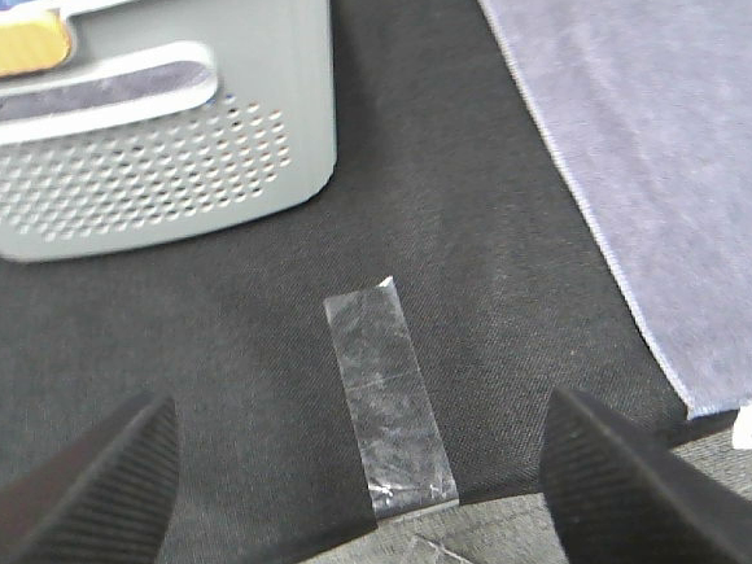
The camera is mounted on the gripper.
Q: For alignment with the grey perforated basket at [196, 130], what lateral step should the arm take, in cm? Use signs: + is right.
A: -7.8
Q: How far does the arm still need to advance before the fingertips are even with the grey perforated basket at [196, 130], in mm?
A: 223
